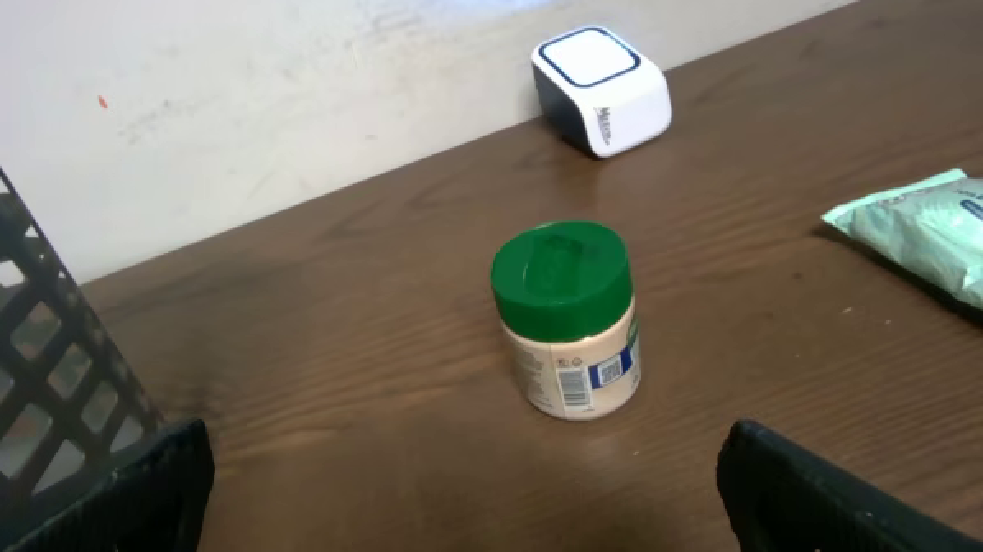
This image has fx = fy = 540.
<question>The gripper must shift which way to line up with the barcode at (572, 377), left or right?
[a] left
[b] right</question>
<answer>b</answer>
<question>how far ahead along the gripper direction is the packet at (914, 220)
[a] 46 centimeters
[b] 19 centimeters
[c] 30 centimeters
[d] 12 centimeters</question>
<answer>b</answer>
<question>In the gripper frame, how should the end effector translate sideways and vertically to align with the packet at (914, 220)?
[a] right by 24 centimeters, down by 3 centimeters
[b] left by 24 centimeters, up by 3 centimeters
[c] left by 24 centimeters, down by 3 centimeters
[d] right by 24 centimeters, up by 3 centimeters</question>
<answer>a</answer>
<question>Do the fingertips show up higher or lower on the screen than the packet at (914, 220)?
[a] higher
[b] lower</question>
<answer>b</answer>
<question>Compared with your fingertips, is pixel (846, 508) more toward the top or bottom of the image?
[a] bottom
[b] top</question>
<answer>a</answer>
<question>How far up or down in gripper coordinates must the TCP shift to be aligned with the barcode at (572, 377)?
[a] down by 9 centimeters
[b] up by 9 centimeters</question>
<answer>a</answer>
